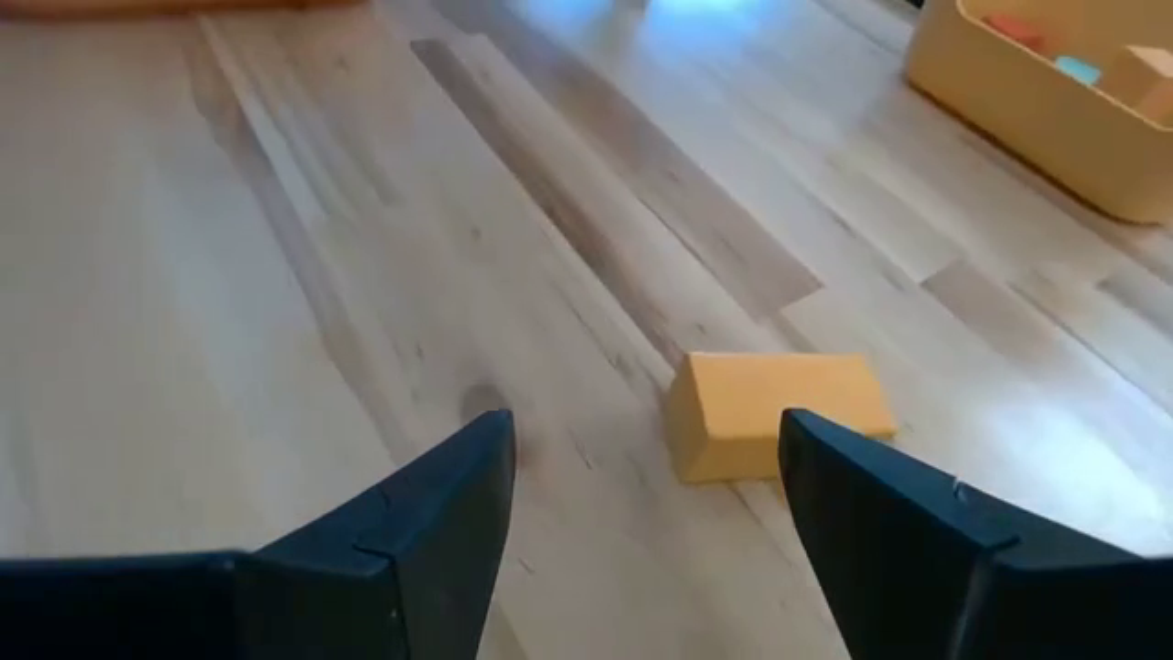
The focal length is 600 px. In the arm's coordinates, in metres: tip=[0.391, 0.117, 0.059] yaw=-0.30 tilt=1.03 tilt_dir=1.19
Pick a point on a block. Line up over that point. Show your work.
Block: at (735, 387)
Going straight down, the gripper lands at: (600, 558)
Gap right in the picture ≈ 0.036 m
Gap up in the picture ≈ 0.043 m
Picture right, in the arm's axes = (cos(yaw), sin(yaw)) = (cos(-0.30), sin(-0.30)) = (0.955, -0.296)
Picture up, in the arm's axes = (-sin(yaw), cos(yaw)) = (0.296, 0.955)
Move = gap right × picture right + gap up × picture up = 0.036 × (0.955, -0.296) + 0.043 × (0.296, 0.955) = (0.047, 0.030) m
Goal = tip + move = (0.391, 0.117) + (0.047, 0.030) = (0.438, 0.147) m
Length of the move = √(0.047² + 0.030²) = 0.056 m
Lined up before moving (within 0.02 m)? 0.056 ≥ 0.02, so no
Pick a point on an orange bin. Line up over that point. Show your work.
Orange bin: at (1073, 131)
Going straight down, the gripper lands at: (600, 558)
Gap right in the picture ≈ 0.250 m
Gap up in the picture ≈ 0.226 m
Picture right, in the arm's axes = (cos(yaw), sin(yaw)) = (cos(-0.30), sin(-0.30)) = (0.955, -0.296)
Picture up, in the arm's axes = (-sin(yaw), cos(yaw)) = (0.296, 0.955)
Move = gap right × picture right + gap up × picture up = 0.250 × (0.955, -0.296) + 0.226 × (0.296, 0.955) = (0.306, 0.142) m
Goal = tip + move = (0.391, 0.117) + (0.306, 0.142) = (0.697, 0.259) m
Length of the move = √(0.306² + 0.142²) = 0.337 m
Lined up before moving (within 0.02 m)? 0.337 ≥ 0.02, so no
